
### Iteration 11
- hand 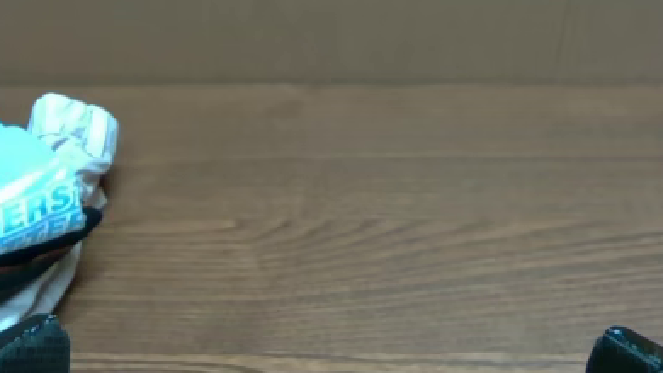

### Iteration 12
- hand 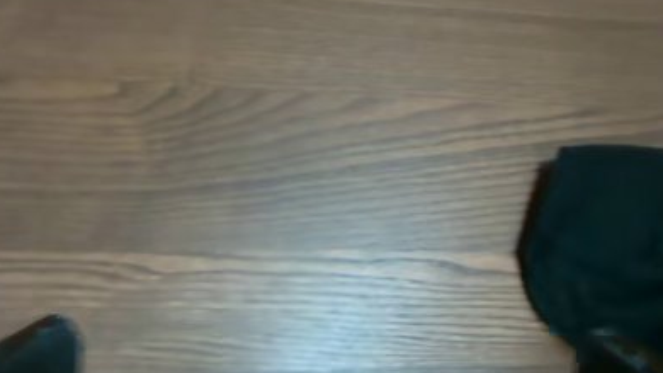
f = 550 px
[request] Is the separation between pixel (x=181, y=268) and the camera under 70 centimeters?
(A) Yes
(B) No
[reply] A
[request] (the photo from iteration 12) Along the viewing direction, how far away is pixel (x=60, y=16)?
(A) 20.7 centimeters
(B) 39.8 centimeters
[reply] B
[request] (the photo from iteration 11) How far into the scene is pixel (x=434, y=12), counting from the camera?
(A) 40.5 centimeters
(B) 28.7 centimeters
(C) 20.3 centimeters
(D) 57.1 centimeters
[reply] D
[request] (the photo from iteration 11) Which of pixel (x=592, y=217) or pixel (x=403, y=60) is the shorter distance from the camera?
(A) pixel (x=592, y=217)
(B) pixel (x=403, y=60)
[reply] A
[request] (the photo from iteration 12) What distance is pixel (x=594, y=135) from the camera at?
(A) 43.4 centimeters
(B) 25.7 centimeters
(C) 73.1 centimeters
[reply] A
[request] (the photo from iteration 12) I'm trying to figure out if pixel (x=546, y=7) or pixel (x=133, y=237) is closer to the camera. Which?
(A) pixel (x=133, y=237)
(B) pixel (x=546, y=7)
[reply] A
